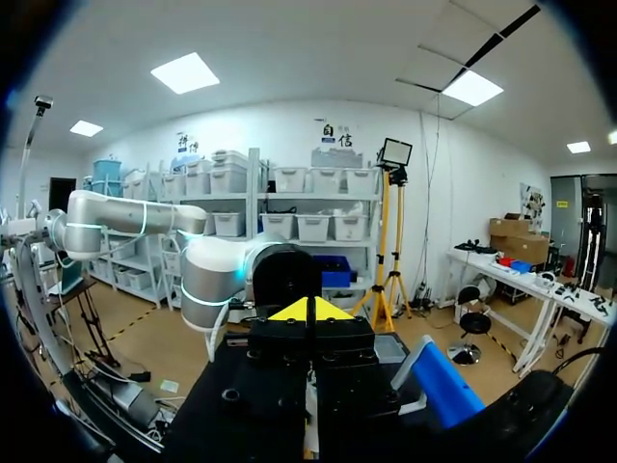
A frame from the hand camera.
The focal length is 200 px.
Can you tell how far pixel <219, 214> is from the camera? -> approximately 181.9 cm
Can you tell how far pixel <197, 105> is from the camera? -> approximately 205.6 cm
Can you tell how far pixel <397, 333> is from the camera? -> approximately 178.0 cm
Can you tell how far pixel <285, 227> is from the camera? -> approximately 175.7 cm
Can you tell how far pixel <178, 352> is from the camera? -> approximately 126.3 cm
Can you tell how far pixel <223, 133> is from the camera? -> approximately 225.2 cm
